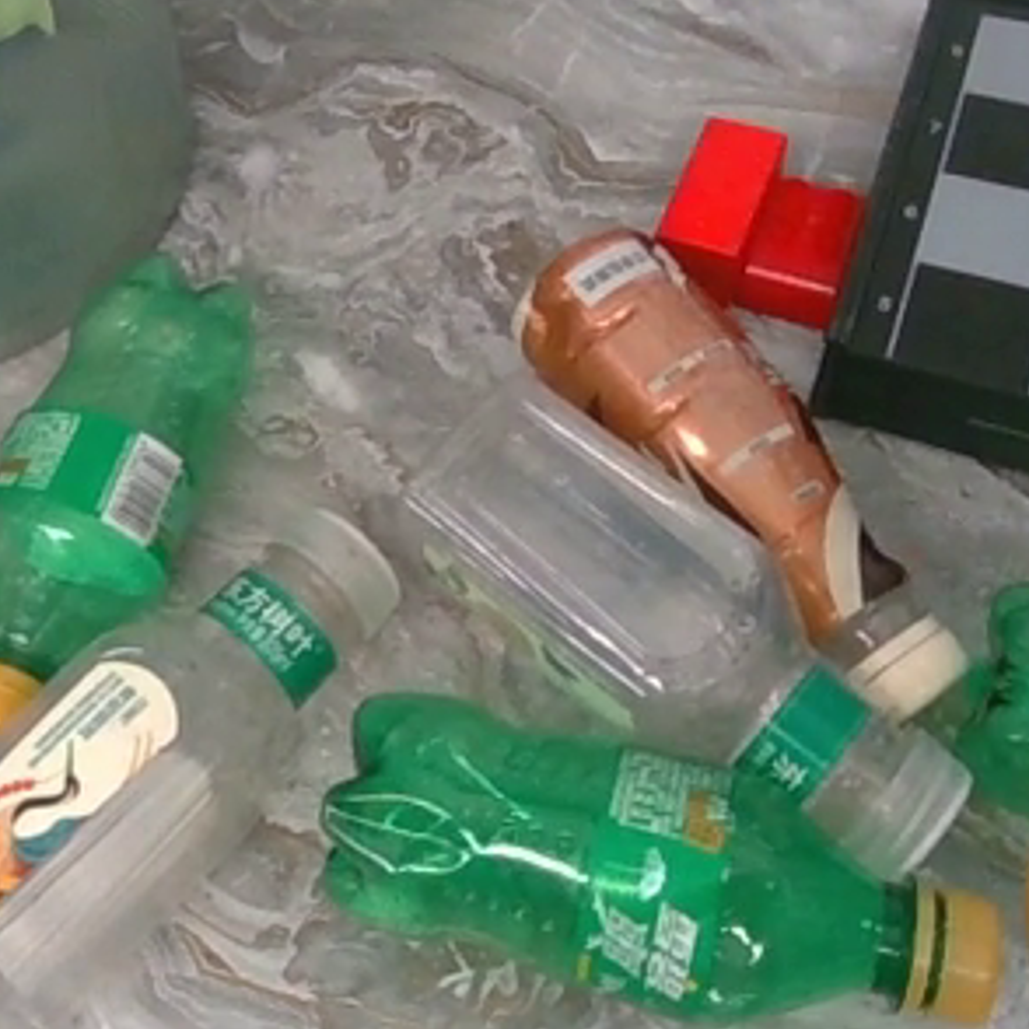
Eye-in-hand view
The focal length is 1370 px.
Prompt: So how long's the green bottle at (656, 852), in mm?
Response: 160 mm.

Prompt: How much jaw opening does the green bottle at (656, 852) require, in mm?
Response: 57 mm.

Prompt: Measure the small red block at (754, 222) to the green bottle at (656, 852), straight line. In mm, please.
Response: 231 mm.

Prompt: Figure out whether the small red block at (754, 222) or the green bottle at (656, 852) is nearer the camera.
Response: The green bottle.

